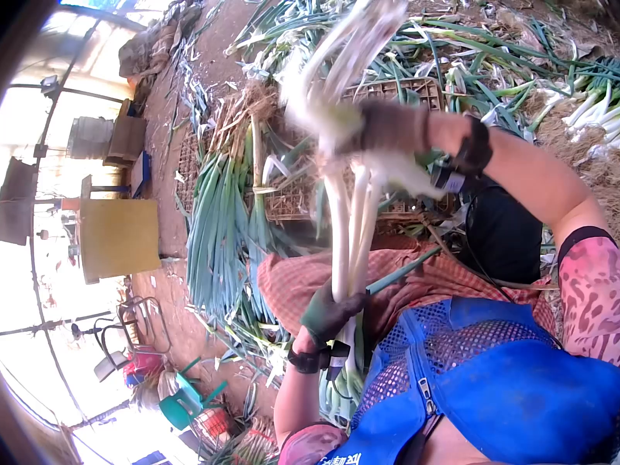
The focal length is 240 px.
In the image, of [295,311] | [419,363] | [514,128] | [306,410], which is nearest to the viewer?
[419,363]

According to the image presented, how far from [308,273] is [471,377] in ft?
1.27

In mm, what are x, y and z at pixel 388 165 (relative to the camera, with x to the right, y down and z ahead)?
(97, -84, 278)

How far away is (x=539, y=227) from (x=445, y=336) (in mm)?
302

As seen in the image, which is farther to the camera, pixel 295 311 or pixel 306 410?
pixel 295 311

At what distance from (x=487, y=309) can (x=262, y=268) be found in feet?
1.55

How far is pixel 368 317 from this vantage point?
1.524 feet

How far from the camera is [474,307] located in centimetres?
26.6

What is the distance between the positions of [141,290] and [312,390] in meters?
2.40

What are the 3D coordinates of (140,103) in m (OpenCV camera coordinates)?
(-2.013, -1.472, 1.914)

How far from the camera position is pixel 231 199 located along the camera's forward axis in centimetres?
78.9

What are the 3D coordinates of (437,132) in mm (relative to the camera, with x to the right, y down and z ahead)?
(130, -107, 208)

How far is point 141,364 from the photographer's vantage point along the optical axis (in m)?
1.81

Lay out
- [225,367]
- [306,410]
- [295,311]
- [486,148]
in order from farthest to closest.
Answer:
[225,367]
[295,311]
[306,410]
[486,148]

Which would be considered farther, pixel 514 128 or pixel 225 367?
pixel 225 367

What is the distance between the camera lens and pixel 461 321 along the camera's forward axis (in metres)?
0.24

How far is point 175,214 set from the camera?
5.020ft

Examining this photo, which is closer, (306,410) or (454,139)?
(454,139)

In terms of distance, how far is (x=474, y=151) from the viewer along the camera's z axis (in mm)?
196

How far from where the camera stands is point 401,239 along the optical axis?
2.394 feet

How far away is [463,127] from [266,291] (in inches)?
18.32

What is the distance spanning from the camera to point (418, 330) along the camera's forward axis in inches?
12.34

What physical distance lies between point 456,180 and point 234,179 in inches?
28.37
